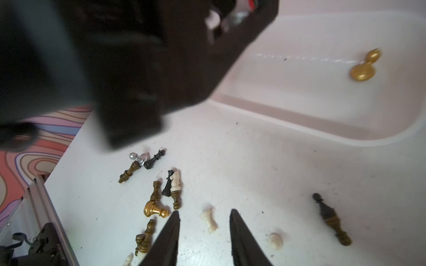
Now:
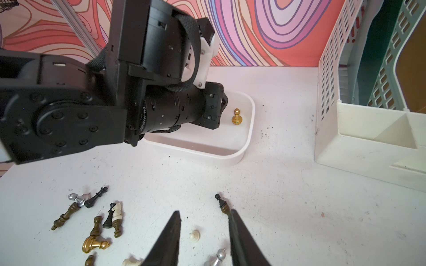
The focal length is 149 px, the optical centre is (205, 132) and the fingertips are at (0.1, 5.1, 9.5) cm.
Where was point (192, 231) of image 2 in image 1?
[270, 233]
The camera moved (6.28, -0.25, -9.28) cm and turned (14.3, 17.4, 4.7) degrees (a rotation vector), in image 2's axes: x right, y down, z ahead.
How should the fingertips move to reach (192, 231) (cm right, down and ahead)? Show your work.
Same point in image 1: (270, 233)
Lens distortion: small
Without the rotation = (270, 233) rotated by (-14.3, -17.4, -4.7) degrees = (240, 279)
Parallax in x = 240 - 192 = 48 px
Pixels from centre = 240 - 205 = 35 px
Depth = (focal length * move right - pixels from centre * move ahead) / parallax = (149 * 6.28 - 35 * (-9.28)) / 48 = (935.72 - (-324.8)) / 48 = 1260.52 / 48 = 26.3 cm
Right of the camera ≈ -2.3 cm
Down from the camera ≈ 16.3 cm
From the fingertips = (right, down, depth) - fingertips = (-2.3, 16.3, 26.3) - (0.1, 5.1, 9.5) = (-2.4, 11.2, 16.8) cm
Between the fingers? no
